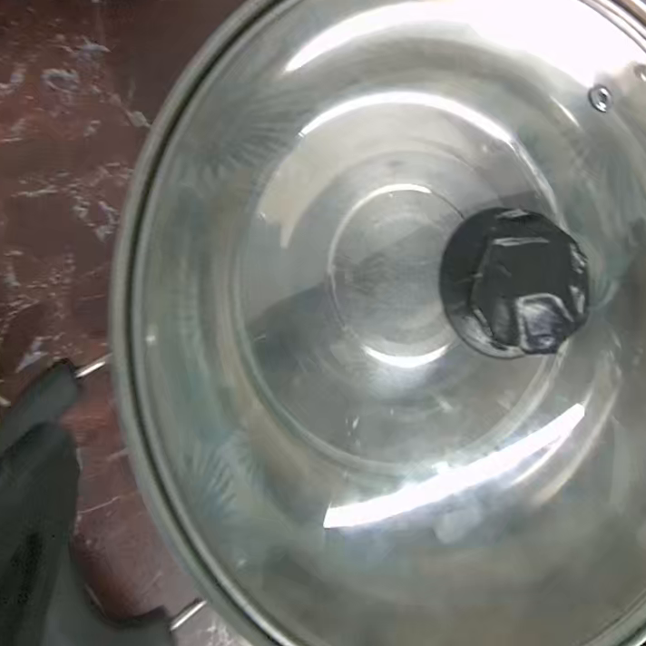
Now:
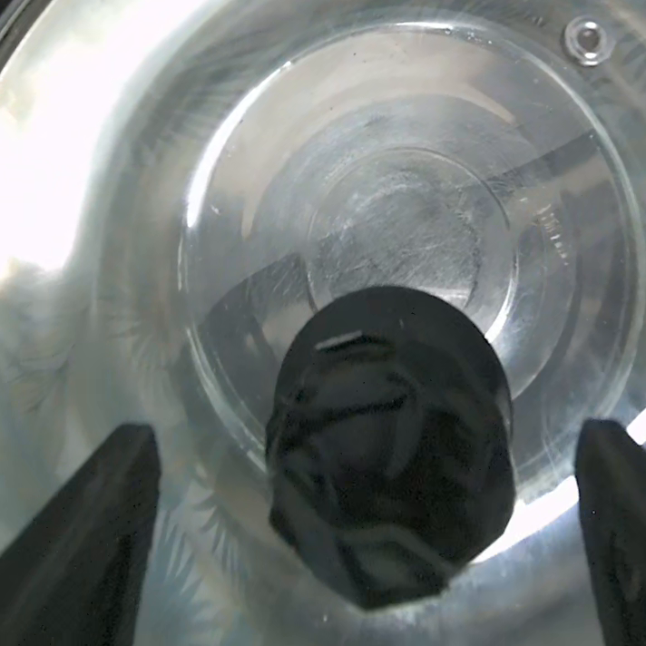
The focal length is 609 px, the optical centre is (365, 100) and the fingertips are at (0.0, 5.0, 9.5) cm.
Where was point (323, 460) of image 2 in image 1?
[513, 260]
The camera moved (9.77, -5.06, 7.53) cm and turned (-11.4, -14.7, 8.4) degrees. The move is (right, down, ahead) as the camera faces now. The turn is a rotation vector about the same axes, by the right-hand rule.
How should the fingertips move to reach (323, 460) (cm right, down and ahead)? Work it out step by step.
Match in image 1: (513, 260)
Lens distortion: small
With the camera's turn undone = (513, 260) rotated by (11.4, 14.7, -8.4) degrees = (701, 108)
Shift in x = 701 - 323 = 378 px
Pixels from centre = 701 - 365 = 336 px
Depth = (focal length * move right - pixels from centre * move ahead) / shift = (609 * 9.77 - 336 * 7.53) / 378 = (5949.93 - 2530.08) / 378 = 3419.85 / 378 = 9.0 cm
Right of the camera ≈ -0.6 cm
Down from the camera ≈ 5.0 cm
Offset = (right, down, depth) - fingertips = (-0.6, 5.0, 9.0) - (0.0, 5.0, 9.5) = (-0.6, 0.0, -0.5) cm
Between the fingers? yes
